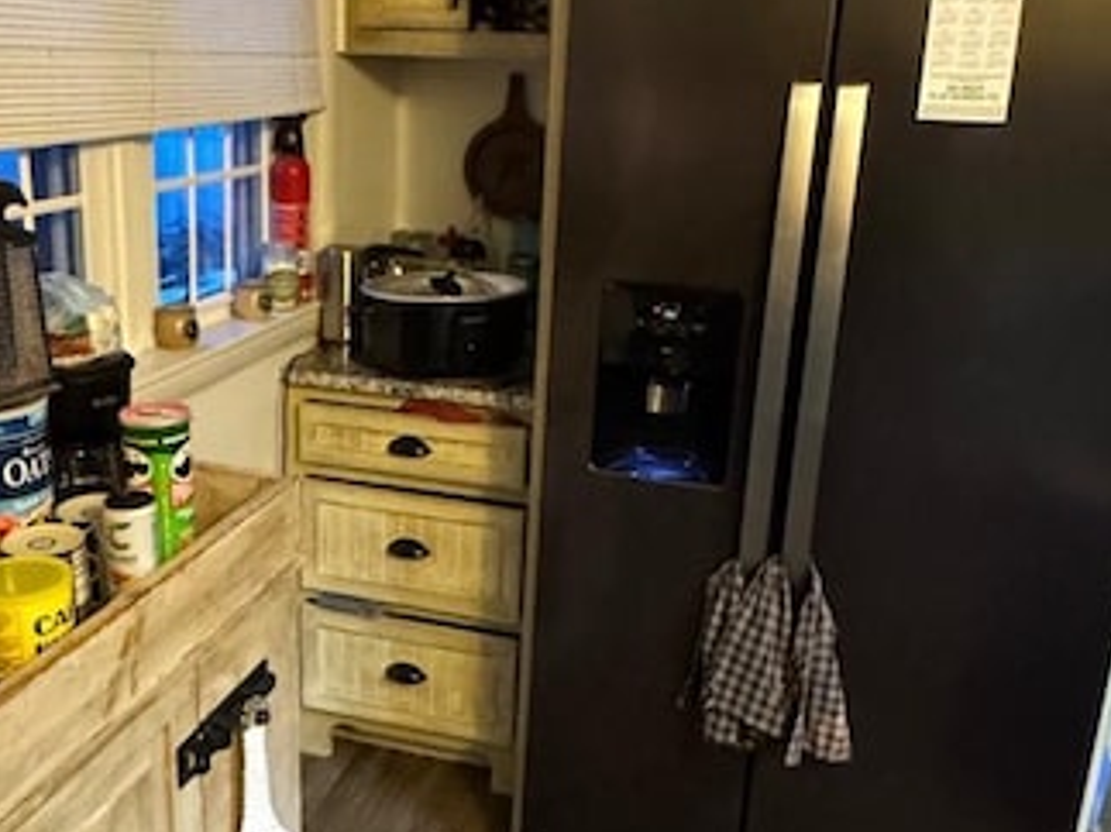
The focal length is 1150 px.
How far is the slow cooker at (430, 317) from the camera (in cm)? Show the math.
Edges: (351, 317), (531, 317)
Actual span ≈ 36.2 cm
Apparent span = 531 − 351 = 180 px
Distance from the camera = focal length × actual span ÷ apparent span = 1150 × 36.2 ÷ 180 = 231.3 cm
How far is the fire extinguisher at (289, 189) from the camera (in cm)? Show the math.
Edges: (289, 119), (289, 261)
Actual span ≈ 31.0 cm
Apparent span = 261 − 119 = 142 px
Distance from the camera = focal length × actual span ÷ apparent span = 1150 × 31.0 ÷ 142 = 251.1 cm
